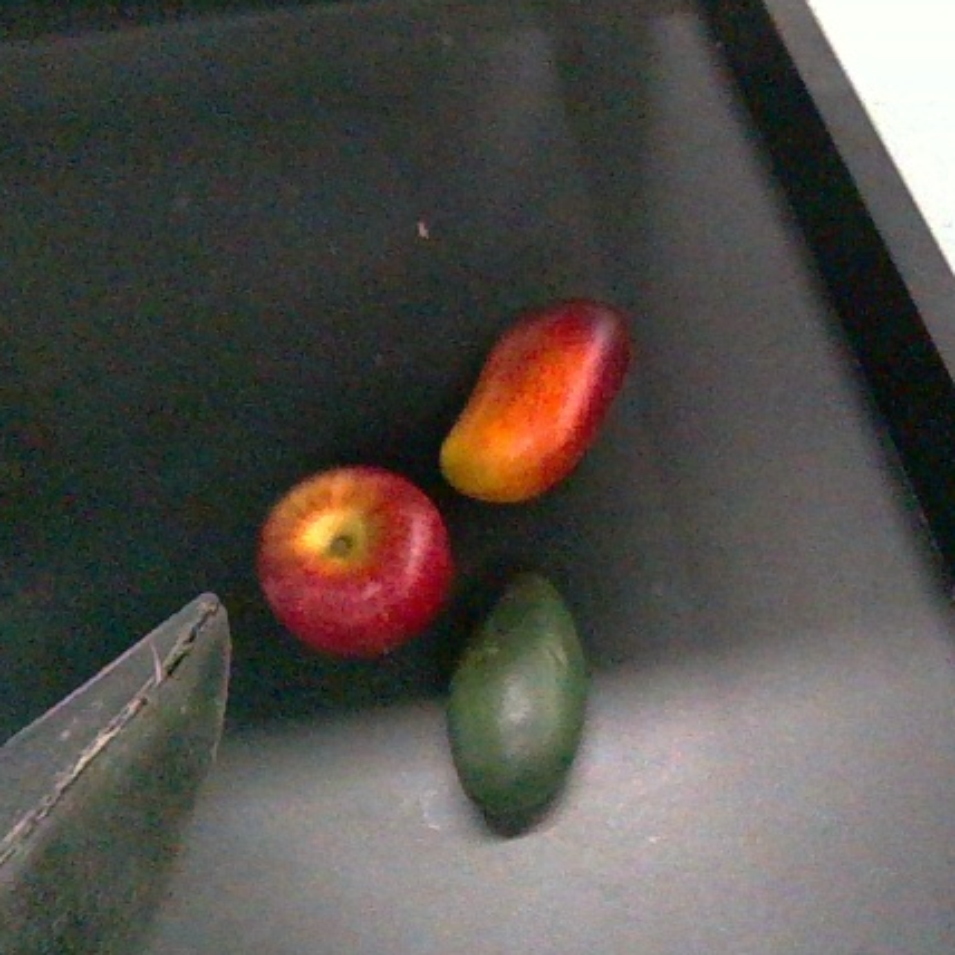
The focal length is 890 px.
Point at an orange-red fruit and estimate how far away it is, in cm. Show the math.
Location: (538, 400)
Edge pixels: (489, 500), (591, 301)
Span in the image = sqrt((591 - 489)^2 + (500 - 301)^2) = 224 px
Physical span ≈ 11.1 cm
Distance = focal length * physical span / span in the image = 890 * 11.1 / 224 = 44.1 cm
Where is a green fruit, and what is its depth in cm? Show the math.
Location: (521, 699)
Edge pixels: (498, 830), (535, 573)
Span in the image = sqrt((535 - 498)^2 + (830 - 573)^2) = 260 px
Physical span ≈ 10.5 cm
Distance = focal length * physical span / span in the image = 890 * 10.5 / 260 = 35.9 cm
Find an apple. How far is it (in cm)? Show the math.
Location: (358, 558)
Edge pixels: (257, 562), (451, 562)
Span in the image = 451 - 257 = 194 px
Physical span ≈ 7.9 cm
Distance = focal length * physical span / span in the image = 890 * 7.9 / 194 = 36.2 cm
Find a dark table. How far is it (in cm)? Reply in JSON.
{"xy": [117, 222], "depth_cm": 53.9}
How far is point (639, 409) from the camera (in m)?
0.46
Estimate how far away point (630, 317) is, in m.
0.49
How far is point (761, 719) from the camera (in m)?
0.38
